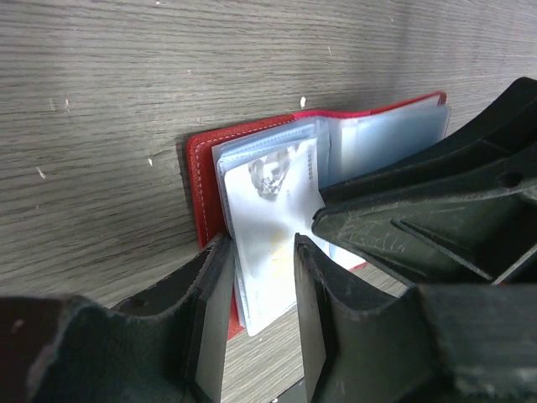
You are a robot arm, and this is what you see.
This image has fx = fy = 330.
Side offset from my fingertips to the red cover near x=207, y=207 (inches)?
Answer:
left: 0.9 inches
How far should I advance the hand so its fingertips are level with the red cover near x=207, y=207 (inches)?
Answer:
approximately 0.3 inches
